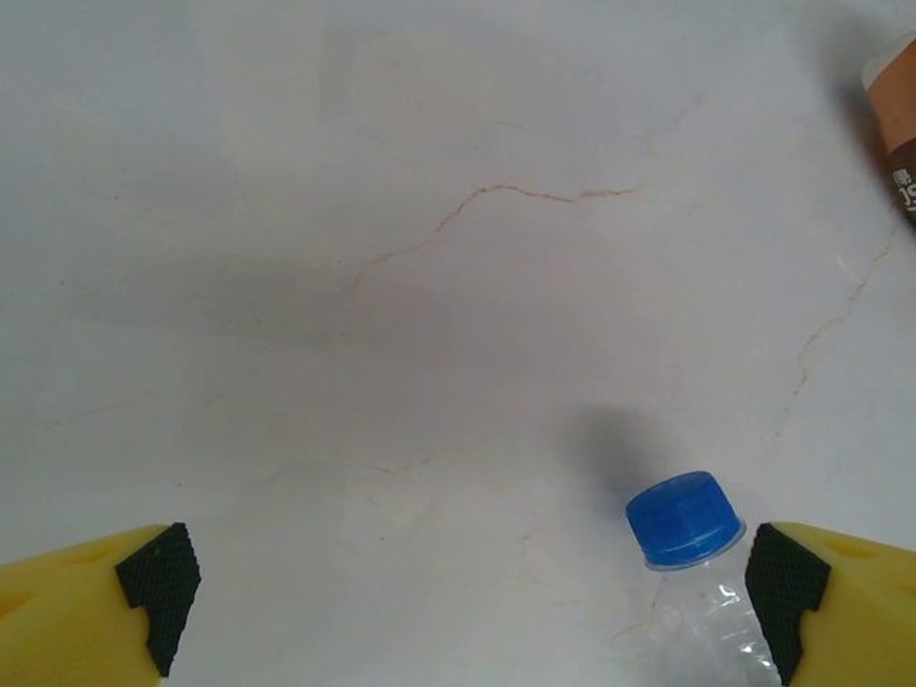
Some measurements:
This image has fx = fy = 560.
[request] In 'the blue cap near (684, 521) is ___ the camera than the brown bottle near (889, 78)', which phrase, closer to or farther from, would make the sentence right? Return JSON.
[reply] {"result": "closer to"}
[request] If something struck the blue cap near (684, 521) on its left as seen in the photo, would the blue cap near (684, 521) move toward the edge or the middle of the frame? Return JSON.
[reply] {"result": "the edge"}
[request] If the camera faces along -z, as in OpenGL, which would have the larger z coordinate, the brown bottle near (889, 78) or the blue cap near (684, 521)? Return JSON.
[reply] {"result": "the blue cap"}
[request] Moving the blue cap near (684, 521) only sideways to close the gap with the brown bottle near (889, 78), does it go left or right? Return JSON.
[reply] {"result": "right"}
